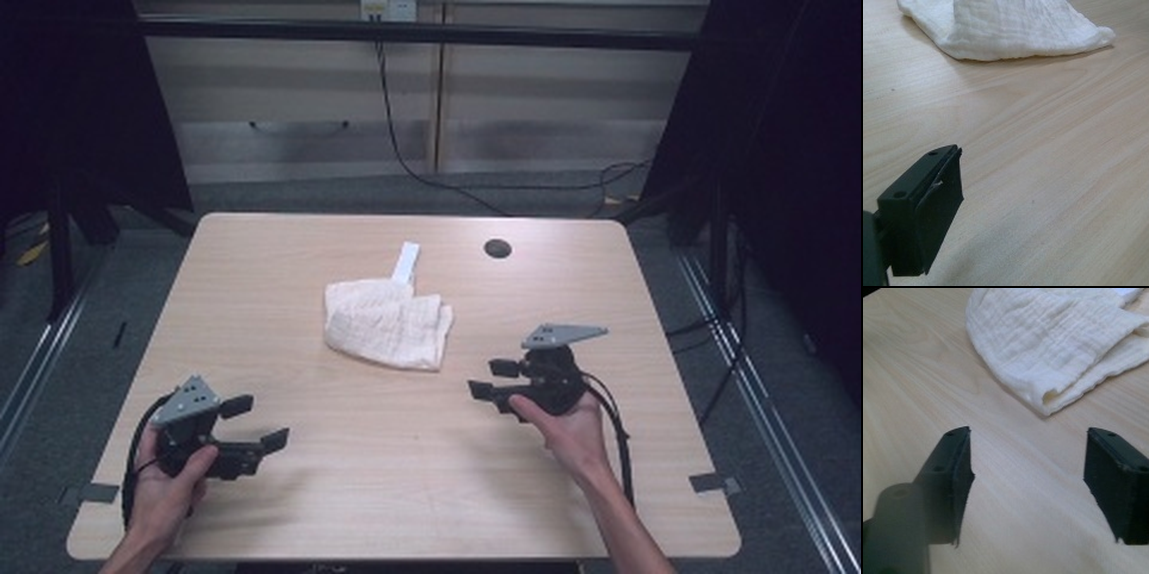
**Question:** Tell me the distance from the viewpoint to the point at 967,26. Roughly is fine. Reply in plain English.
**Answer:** Roughly 22 centimetres from the viewpoint.

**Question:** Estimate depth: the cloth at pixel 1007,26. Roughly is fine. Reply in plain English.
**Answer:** It's roughly 22 centimetres from the lens.

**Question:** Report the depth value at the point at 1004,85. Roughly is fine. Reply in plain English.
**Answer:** I'd say 22 centimetres.

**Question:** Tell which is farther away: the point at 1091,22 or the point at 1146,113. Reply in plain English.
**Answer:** Probably the point at 1091,22.

